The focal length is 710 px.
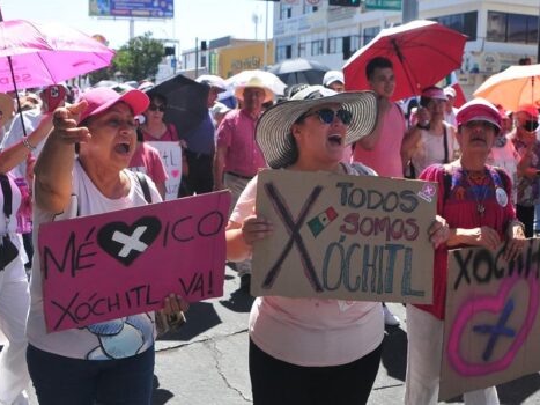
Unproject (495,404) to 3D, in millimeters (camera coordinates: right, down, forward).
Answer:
(1094, 979, 3425)

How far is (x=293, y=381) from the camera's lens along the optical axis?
2.63 metres

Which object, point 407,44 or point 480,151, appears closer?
point 480,151

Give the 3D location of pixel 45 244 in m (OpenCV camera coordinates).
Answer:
(-0.77, 0.14, 2.46)

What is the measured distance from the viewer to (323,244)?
2558mm

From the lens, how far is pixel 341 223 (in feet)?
8.46

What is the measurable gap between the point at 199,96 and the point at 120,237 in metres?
5.17

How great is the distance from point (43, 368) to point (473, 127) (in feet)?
7.17

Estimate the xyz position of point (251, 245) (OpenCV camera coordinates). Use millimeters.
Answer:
(-66, 156, 2563)

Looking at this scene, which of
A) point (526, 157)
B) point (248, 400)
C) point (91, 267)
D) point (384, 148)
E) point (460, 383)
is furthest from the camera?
point (526, 157)

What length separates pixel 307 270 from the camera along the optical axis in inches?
99.4

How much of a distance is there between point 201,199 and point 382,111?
86.6 inches

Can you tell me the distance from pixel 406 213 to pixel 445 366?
784mm

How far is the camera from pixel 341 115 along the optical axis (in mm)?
2767

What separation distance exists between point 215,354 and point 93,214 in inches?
107

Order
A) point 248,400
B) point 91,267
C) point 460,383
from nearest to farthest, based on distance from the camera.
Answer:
1. point 91,267
2. point 460,383
3. point 248,400

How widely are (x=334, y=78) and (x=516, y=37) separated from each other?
3534 centimetres

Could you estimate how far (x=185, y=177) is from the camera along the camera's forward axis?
330 inches

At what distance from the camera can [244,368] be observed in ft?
15.9

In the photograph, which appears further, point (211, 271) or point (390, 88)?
point (390, 88)

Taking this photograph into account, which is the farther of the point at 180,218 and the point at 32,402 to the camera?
the point at 32,402

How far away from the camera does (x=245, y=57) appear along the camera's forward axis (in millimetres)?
66842

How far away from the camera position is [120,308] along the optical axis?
100 inches
